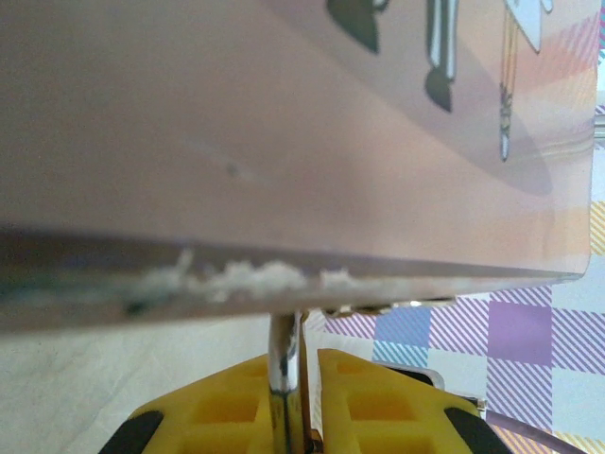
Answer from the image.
the surface at (328,391) depth from viewpoint (cm) = 6.8
closer one (the surface at (355,377), the surface at (514,330)) = surface at (355,377)
the surface at (484,360) distance from viewpoint (cm) = 57.7
the surface at (558,418) z-depth (cm) = 53.4
d(the surface at (511,405), the surface at (355,377)) (cm) = 62.0
the surface at (452,382) z-depth (cm) = 58.2
camera depth of the surface at (511,405) (cm) = 55.3
